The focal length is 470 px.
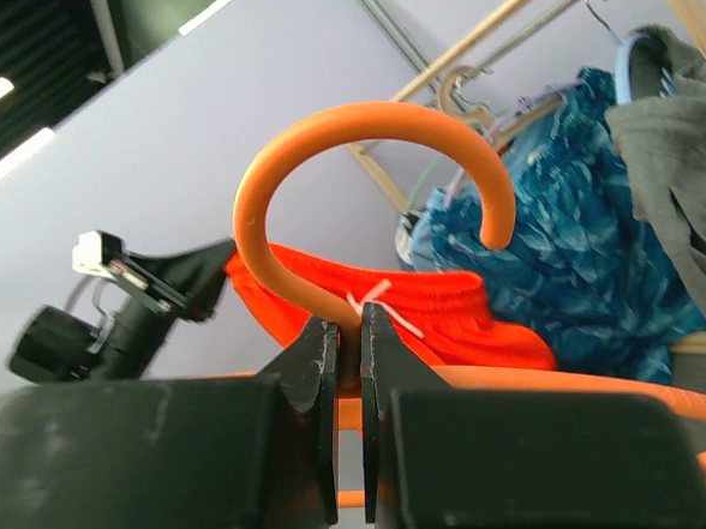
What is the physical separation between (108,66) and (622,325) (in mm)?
2933

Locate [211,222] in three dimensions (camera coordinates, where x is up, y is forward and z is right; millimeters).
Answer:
(76, 853, -255)

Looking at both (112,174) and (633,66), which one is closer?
(633,66)

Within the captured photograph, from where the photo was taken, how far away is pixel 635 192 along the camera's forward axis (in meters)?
0.378

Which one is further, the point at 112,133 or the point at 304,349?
the point at 112,133

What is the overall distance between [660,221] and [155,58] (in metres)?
0.814

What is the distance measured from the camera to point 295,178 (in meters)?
0.906

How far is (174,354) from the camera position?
85.8 cm

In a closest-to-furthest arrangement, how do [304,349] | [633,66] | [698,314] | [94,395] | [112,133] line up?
1. [94,395]
2. [304,349]
3. [633,66]
4. [698,314]
5. [112,133]

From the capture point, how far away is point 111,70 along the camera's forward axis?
2.667 m

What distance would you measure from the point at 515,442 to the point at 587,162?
70.9 cm

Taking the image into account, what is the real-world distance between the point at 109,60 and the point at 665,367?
2.908 metres

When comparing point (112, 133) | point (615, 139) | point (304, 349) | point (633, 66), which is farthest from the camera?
point (112, 133)

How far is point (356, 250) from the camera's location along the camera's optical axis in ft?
3.108

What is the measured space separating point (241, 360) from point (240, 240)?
0.835m

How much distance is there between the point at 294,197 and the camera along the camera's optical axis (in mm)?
906

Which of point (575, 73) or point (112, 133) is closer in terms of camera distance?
point (575, 73)

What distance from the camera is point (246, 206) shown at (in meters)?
0.095

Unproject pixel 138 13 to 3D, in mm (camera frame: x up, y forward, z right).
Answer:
(1270, 2360, -1085)

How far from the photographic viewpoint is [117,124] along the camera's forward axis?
2.631 feet

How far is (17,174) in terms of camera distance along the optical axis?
758 millimetres

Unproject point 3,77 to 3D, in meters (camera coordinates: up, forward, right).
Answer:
(0.975, 2.445, -1.822)

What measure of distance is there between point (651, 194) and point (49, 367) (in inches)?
22.69
